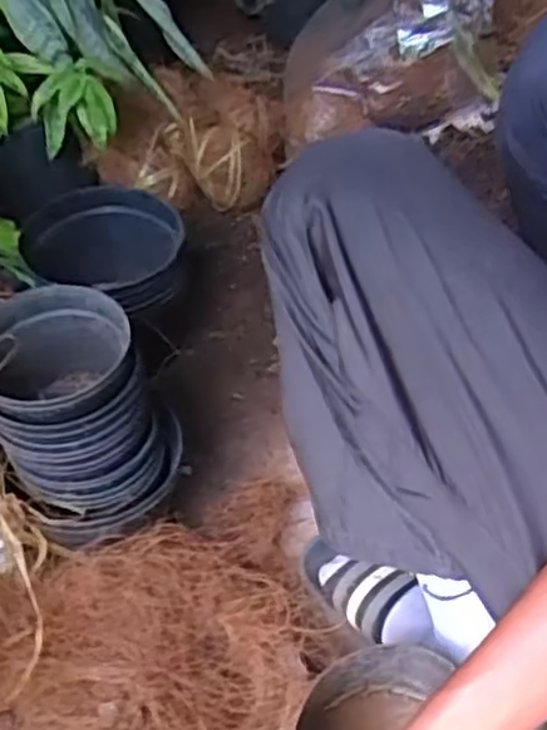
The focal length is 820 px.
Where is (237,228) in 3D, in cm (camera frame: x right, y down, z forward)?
(-4.6, -18.4, 117.8)

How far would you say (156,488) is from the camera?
2.472ft

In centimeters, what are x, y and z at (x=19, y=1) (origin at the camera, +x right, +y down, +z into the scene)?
(-28.9, -41.2, 102.8)

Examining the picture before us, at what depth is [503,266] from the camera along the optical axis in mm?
478

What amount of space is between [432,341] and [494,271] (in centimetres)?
5.4

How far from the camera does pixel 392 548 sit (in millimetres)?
614

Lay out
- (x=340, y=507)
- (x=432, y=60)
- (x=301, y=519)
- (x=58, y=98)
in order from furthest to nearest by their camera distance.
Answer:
1. (x=432, y=60)
2. (x=58, y=98)
3. (x=301, y=519)
4. (x=340, y=507)

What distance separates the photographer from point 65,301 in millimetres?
724

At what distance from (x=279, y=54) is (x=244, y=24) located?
100 millimetres

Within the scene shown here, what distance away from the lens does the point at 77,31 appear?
107.9cm

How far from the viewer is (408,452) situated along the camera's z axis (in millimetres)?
493

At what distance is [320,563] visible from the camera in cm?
82.6

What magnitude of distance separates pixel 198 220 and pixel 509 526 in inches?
30.48

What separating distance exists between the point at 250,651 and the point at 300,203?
41.0cm

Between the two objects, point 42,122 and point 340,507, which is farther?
point 42,122

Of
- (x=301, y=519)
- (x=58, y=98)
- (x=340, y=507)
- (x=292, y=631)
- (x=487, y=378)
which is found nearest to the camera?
(x=487, y=378)

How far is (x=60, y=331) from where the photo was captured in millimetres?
736

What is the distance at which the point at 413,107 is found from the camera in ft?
3.868

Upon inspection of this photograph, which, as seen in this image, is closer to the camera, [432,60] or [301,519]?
[301,519]

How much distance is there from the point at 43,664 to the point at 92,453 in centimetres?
18.7

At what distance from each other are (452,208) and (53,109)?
695mm

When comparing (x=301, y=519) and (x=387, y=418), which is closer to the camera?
(x=387, y=418)

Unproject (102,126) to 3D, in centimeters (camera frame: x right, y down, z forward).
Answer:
(-20.1, -28.1, 104.3)
